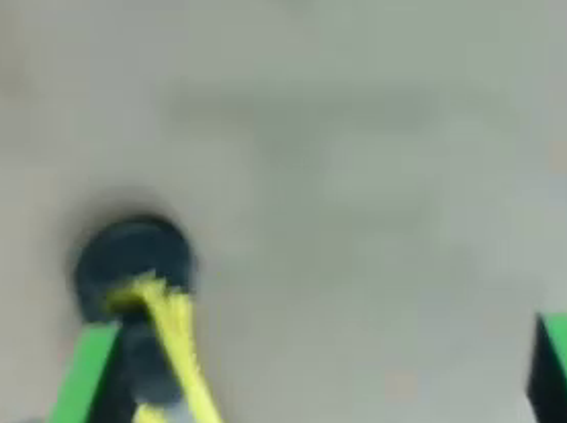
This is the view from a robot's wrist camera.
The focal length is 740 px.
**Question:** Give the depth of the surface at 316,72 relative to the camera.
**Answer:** The camera sees the surface at 316,72 at a depth of 21.6 cm.

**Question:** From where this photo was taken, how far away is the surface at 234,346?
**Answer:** In camera coordinates, the surface at 234,346 has a depth of 23.2 cm.

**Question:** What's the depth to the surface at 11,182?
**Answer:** The surface at 11,182 appears at a camera distance of 21.0 cm.

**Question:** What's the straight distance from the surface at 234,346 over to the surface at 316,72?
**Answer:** The segment joining the surface at 234,346 and the surface at 316,72 has a length of 8.9 cm.

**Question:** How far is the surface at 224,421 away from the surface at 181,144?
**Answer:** As the crow flies, the surface at 224,421 to the surface at 181,144 is 9.3 cm.

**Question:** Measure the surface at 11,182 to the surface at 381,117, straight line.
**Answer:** The distance of the surface at 11,182 from the surface at 381,117 is about 11.3 cm.

